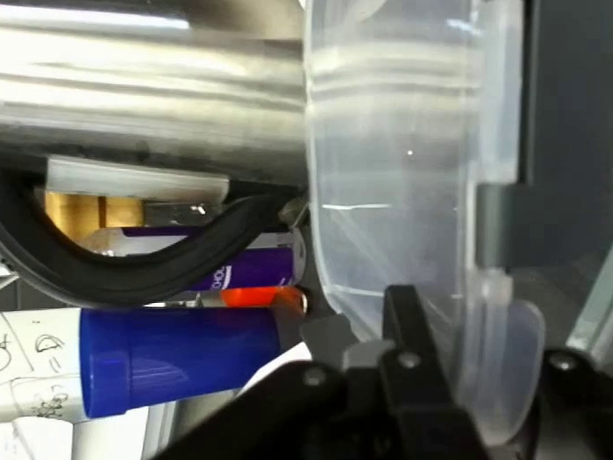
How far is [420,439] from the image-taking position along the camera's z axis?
93 mm

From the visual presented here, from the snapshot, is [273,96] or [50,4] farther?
[273,96]

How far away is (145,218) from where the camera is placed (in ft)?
1.571

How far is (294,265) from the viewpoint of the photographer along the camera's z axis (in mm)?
482

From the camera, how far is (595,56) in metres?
0.124

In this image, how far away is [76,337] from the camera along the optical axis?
917 millimetres

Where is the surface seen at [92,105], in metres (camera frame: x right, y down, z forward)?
(-0.119, -0.070, 0.373)

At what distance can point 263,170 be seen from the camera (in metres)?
0.418

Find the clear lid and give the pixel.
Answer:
[398, 125]

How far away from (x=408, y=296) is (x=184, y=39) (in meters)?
0.279

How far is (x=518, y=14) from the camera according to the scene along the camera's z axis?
0.121 meters

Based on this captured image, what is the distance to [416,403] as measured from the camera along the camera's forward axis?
10.6cm

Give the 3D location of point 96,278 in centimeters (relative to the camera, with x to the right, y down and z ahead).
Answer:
(-12.0, 2.8, 37.6)

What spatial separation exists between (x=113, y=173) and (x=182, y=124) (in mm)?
49

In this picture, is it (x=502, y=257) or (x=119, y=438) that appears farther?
(x=119, y=438)

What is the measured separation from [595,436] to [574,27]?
7.4 centimetres

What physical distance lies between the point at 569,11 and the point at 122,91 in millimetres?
301

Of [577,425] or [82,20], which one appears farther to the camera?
[82,20]
